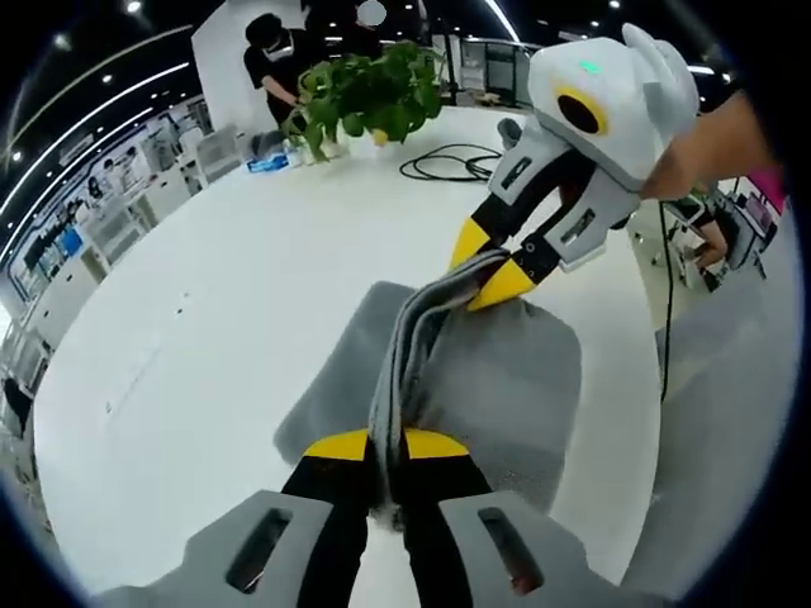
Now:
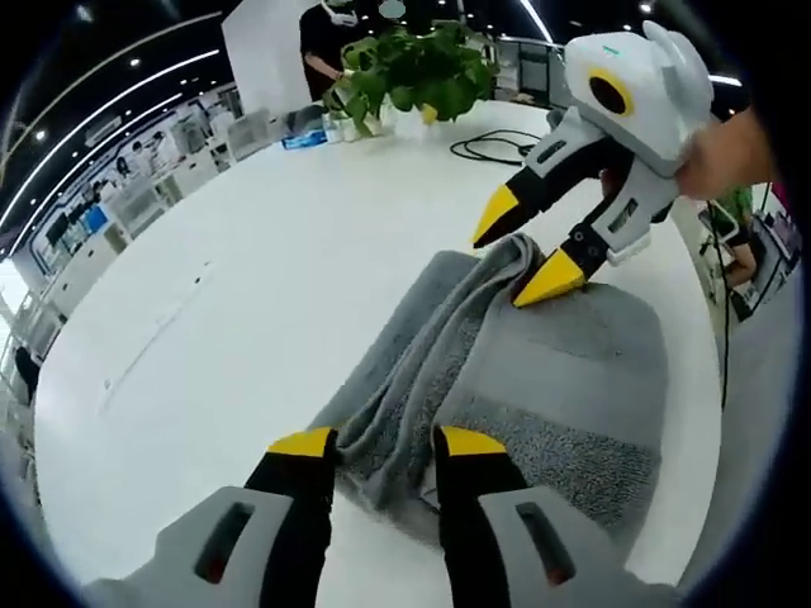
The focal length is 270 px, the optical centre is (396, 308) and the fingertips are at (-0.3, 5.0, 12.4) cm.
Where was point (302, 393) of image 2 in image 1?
[274, 405]
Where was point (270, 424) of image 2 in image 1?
[252, 435]
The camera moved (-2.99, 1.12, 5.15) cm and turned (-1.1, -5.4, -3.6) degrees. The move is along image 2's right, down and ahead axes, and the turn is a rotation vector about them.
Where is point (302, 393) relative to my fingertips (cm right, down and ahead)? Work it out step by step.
Match in image 1: (274, 405)
Lens distortion: too large to triangulate
Depth by eye: about 16.6 cm
Right of the camera: about -6.3 cm
Down from the camera: about 5.7 cm
Offset = (right, down, depth) - fingertips = (-6.3, 5.7, 16.6) - (-0.3, 5.0, 12.4) = (-6.0, 0.7, 4.2) cm
Between the fingers? no
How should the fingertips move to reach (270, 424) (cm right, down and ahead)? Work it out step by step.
Match in image 1: (252, 435)
Lens distortion: too large to triangulate
Depth by eye: about 15.2 cm
Right of the camera: about -8.3 cm
Down from the camera: about 7.7 cm
Offset = (right, down, depth) - fingertips = (-8.3, 7.7, 15.2) - (-0.3, 5.0, 12.4) = (-8.0, 2.7, 2.8) cm
Between the fingers? no
